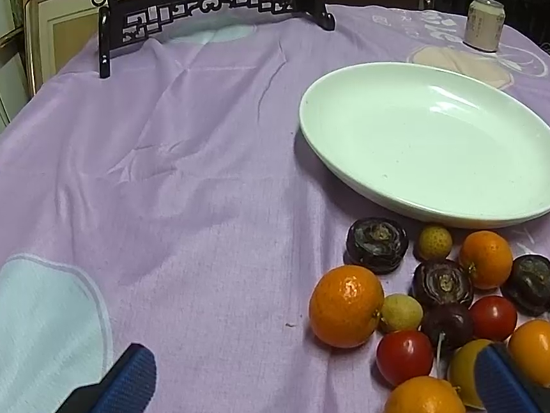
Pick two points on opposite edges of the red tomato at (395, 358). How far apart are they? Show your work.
Actual size ≈ 3.0 cm
Opposite edges: (376, 365), (431, 346)
Size in the image = √((431 - 376)² + (365 - 346)²) = 58 px
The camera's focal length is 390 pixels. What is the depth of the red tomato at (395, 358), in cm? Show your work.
Depth = focal length × actual size / size in the image = 390 × 3.0 / 58 = 20.2 cm
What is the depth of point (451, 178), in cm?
32.1
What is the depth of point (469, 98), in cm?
40.7
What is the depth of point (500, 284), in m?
0.24
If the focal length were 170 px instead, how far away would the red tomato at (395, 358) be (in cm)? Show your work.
Depth = focal length × actual size / size in the image = 170 × 3.0 / 58 = 8.8 cm
